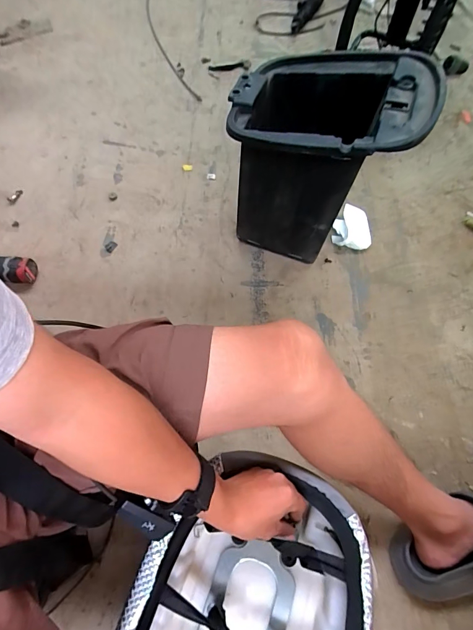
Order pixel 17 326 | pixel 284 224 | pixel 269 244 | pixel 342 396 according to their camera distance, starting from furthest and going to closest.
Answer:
pixel 269 244
pixel 284 224
pixel 342 396
pixel 17 326

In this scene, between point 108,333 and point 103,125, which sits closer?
point 108,333

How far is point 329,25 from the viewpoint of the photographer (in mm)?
1256

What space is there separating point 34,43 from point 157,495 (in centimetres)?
131.2

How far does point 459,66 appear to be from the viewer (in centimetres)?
110.5

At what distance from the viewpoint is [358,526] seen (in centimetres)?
42.1

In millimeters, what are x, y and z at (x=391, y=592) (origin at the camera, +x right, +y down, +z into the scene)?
(236, 423, 530)

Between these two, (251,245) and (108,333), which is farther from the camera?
(251,245)

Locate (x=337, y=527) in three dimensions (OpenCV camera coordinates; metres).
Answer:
(0.124, 0.262, 0.428)

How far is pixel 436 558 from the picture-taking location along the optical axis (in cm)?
50.5

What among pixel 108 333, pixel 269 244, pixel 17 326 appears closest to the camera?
pixel 17 326

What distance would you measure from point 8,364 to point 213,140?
898 millimetres

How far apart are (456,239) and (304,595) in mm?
805

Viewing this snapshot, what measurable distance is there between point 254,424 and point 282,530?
0.487 ft

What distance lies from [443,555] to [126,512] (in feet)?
1.511

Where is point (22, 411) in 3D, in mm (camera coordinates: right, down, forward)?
(-144, 65, 235)

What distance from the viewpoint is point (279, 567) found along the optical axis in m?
0.448

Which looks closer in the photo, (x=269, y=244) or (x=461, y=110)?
(x=269, y=244)

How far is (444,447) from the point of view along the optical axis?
0.627 metres

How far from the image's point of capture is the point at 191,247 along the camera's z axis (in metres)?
0.809

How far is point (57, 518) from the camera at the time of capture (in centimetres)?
37.0

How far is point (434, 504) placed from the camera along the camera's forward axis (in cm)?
48.3

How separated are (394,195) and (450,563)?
786mm
